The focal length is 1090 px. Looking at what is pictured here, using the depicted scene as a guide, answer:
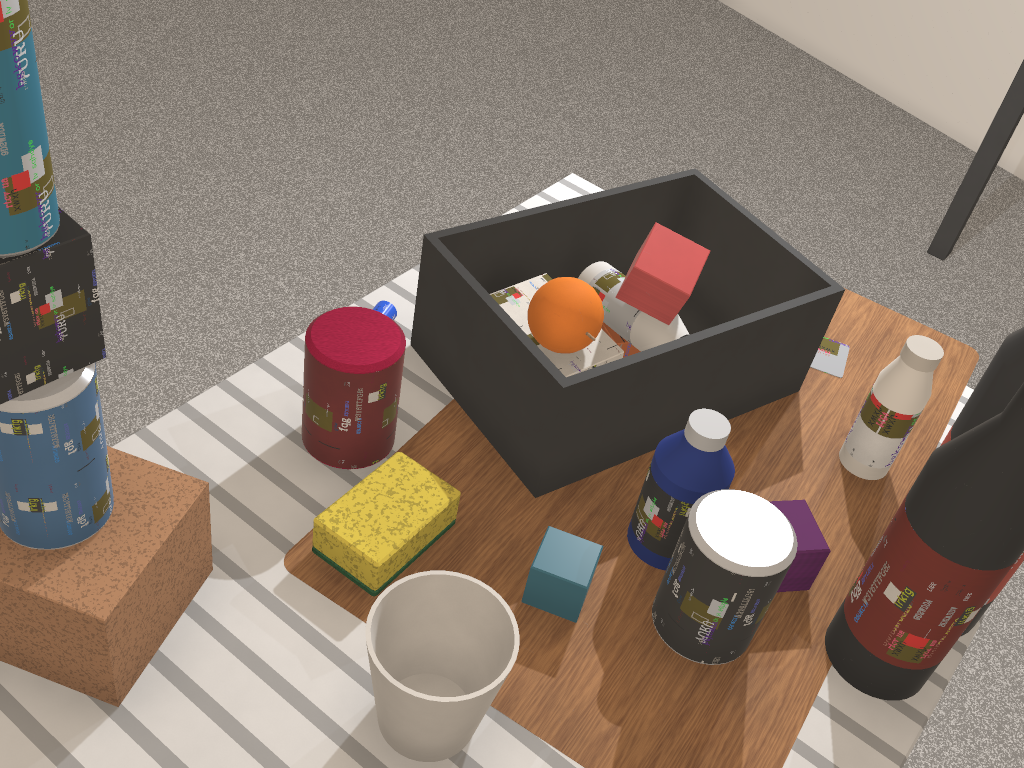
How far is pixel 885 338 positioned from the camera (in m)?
1.092

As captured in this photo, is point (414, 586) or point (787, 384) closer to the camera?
point (414, 586)

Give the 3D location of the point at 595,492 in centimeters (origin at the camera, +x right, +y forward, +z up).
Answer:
(6.7, 87.7, -8.7)

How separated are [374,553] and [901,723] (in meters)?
0.385

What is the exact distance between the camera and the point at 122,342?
224.3 cm

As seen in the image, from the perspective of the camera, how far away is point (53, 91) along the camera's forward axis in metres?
2.902

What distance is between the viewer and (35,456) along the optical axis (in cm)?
58.9

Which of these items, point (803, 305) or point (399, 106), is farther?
point (399, 106)

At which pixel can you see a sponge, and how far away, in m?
(385,522), 0.774 m

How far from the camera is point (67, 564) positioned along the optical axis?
0.641 metres

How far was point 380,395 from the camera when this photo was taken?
2.645 ft

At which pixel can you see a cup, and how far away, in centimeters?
(438,658), 71.9 centimeters

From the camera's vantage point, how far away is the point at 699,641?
2.467 ft

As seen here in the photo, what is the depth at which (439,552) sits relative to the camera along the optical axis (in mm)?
808

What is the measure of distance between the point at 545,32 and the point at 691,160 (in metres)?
0.818

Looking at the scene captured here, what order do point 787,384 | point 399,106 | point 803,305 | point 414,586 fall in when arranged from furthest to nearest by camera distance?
point 399,106 > point 787,384 > point 803,305 > point 414,586

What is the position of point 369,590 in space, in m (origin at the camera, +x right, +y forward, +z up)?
(-0.100, 0.768, -0.145)

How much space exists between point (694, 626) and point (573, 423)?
17.4 centimetres

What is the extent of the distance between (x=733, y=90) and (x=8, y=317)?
3284 mm
